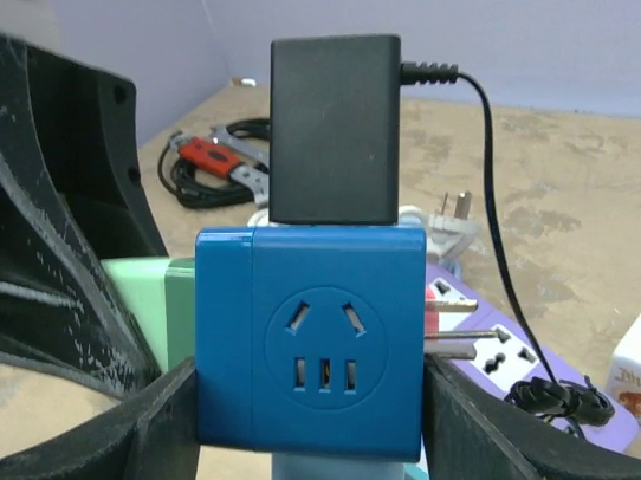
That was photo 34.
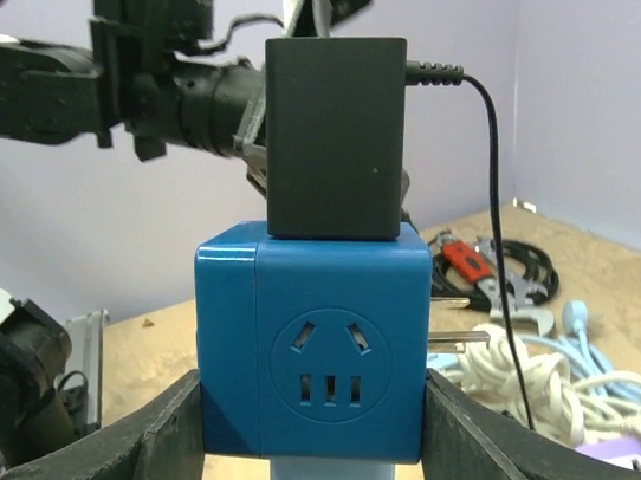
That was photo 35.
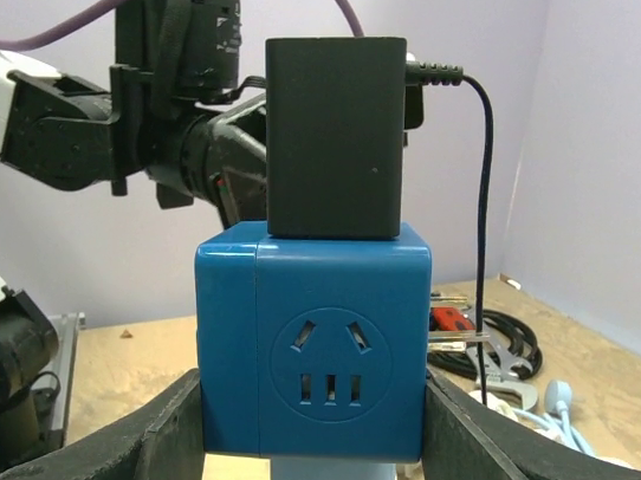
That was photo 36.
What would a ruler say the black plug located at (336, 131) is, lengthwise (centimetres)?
4.7
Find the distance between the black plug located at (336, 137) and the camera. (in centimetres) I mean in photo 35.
12.2
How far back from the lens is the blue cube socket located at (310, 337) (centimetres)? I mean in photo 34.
12.3
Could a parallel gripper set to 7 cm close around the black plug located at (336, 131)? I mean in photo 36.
yes
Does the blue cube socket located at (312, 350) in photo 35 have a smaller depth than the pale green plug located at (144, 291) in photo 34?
yes
